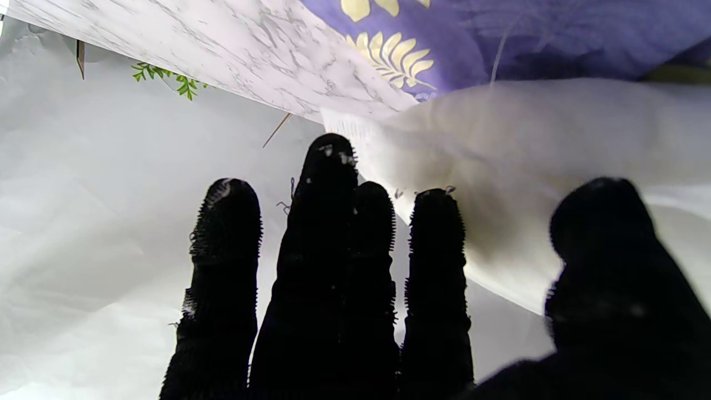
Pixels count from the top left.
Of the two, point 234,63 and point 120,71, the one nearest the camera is point 234,63.
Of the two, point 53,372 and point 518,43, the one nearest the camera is point 518,43.
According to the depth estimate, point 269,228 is 57.3 centimetres from the camera.
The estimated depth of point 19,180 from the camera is 46.1 centimetres.
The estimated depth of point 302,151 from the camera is 59.0 centimetres.
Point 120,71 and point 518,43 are 57.5 centimetres apart.
